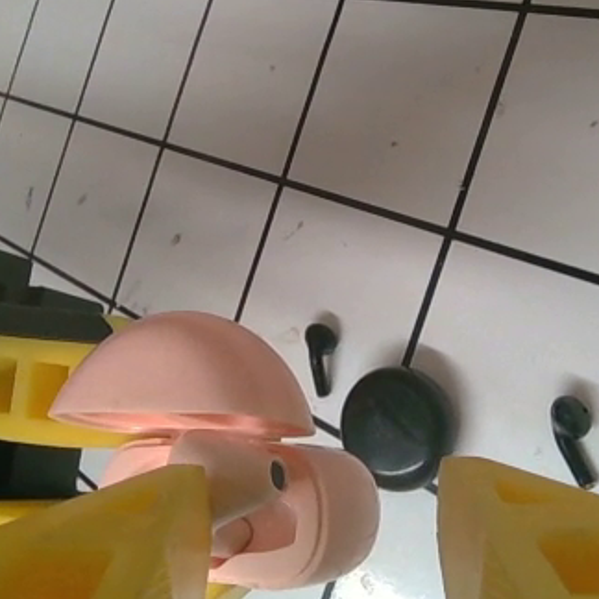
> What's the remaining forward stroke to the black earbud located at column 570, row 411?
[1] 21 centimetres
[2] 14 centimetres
[2]
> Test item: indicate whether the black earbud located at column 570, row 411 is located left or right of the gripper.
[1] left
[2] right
[2]
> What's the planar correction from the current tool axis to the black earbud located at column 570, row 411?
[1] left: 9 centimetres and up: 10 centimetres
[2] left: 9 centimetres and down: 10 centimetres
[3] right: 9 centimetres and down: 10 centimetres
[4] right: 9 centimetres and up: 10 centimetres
[3]
